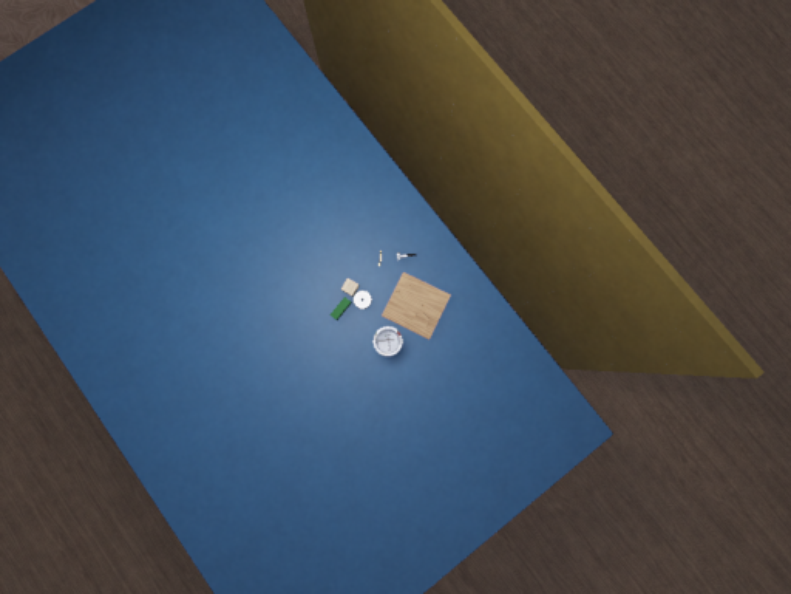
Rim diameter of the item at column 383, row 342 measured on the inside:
57mm
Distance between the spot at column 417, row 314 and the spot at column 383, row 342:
105mm
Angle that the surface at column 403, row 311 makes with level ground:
0 degrees
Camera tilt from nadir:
8 degrees
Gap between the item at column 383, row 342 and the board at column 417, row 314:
18mm
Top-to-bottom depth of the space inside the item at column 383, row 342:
46mm
